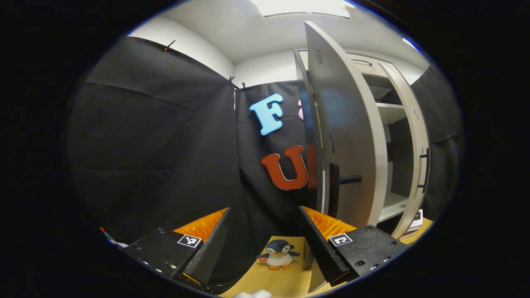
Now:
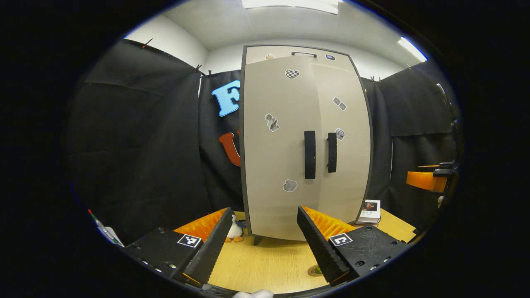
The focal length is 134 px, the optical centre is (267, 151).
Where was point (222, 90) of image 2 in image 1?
[261, 104]
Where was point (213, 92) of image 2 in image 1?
[251, 108]
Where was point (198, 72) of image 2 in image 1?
[232, 84]
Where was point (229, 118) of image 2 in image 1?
[273, 137]
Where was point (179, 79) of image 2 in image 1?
[212, 90]
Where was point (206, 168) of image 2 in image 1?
[247, 192]
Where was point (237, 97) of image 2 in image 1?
[279, 113]
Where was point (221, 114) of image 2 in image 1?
[263, 132]
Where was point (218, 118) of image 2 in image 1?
[260, 137]
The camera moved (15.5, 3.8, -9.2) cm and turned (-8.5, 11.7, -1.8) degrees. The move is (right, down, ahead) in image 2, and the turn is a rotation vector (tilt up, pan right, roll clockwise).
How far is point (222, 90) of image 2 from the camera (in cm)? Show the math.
In image 1: (261, 104)
Lens distortion: too large to triangulate
Depth ≈ 95.8 cm
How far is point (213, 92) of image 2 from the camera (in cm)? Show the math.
In image 1: (251, 108)
Lens distortion: too large to triangulate
Depth ≈ 95.8 cm
